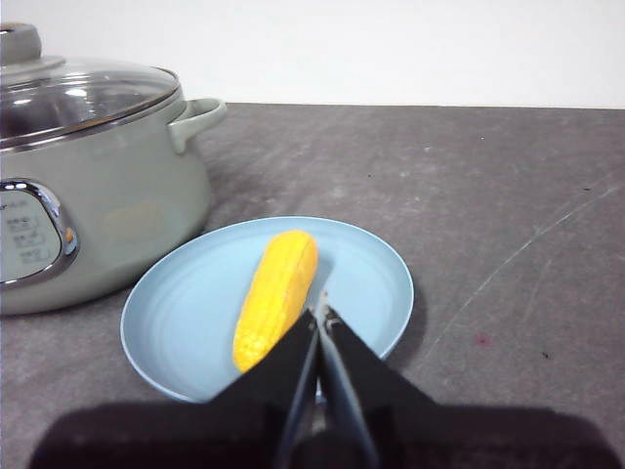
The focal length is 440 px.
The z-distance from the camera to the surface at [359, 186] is 50 cm.
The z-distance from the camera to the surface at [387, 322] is 30 cm.
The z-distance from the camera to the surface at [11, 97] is 35 cm.
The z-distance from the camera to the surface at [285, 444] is 8 cm.
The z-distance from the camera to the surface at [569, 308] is 31 cm.
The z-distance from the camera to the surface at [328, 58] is 76 cm.
